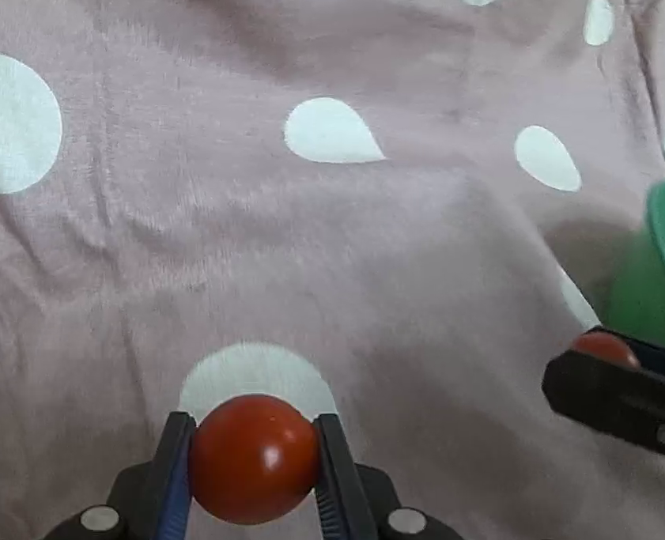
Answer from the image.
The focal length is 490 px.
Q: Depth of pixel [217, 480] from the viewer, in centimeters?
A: The depth is 9.5 centimeters.
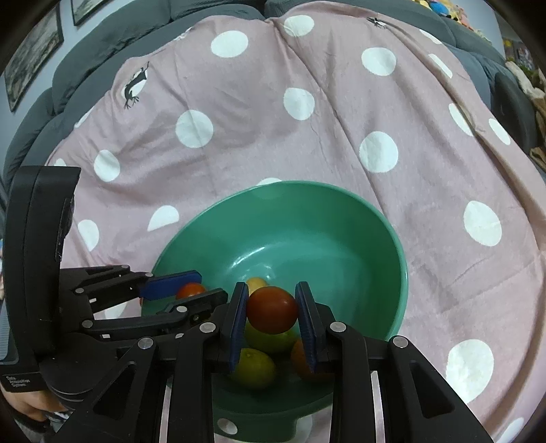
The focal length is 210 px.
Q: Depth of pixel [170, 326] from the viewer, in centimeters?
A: The depth is 10.1 centimeters.
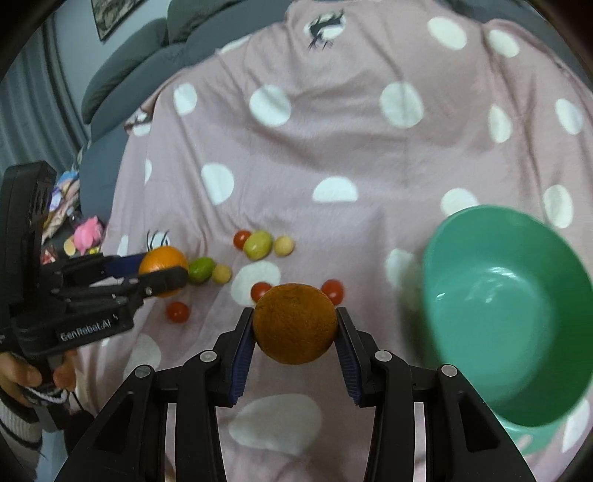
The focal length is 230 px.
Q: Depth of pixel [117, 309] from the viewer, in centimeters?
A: The depth is 9.1 centimeters.
